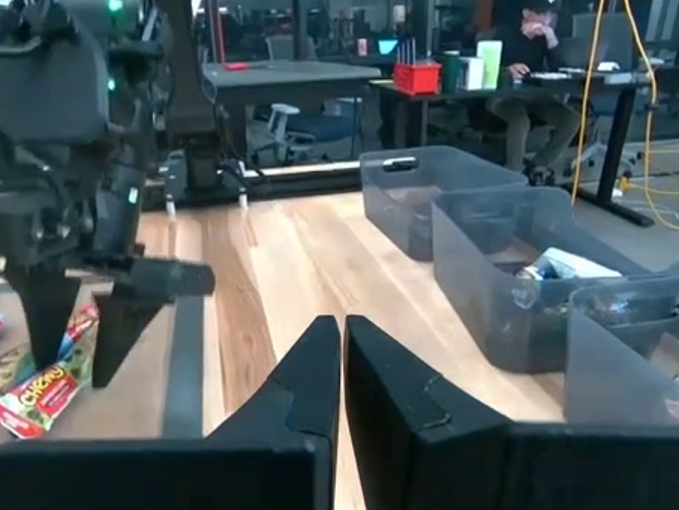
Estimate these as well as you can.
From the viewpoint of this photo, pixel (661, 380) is 9.7 in away.
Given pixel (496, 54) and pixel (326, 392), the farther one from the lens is pixel (496, 54).
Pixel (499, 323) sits 14.5 in from the camera.
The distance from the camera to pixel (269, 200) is 29.4 in.
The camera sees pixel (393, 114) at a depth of 115.5 in.
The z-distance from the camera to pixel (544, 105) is 127.7 in.
